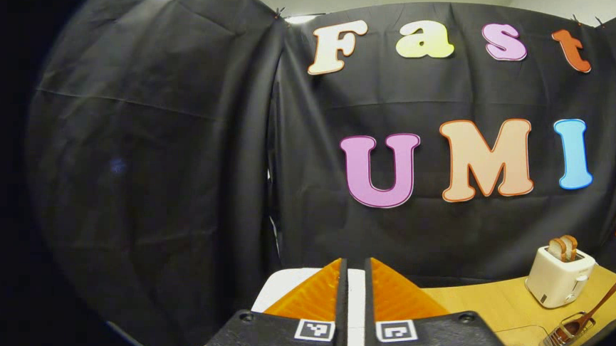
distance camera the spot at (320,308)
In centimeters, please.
8.9 centimeters
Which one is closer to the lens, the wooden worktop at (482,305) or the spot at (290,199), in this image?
the wooden worktop at (482,305)
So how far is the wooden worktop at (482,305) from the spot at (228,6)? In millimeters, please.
1422 millimeters
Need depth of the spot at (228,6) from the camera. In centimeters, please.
64.0 centimeters
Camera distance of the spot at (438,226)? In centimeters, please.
65.5 centimeters
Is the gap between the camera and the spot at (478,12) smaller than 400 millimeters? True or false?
false
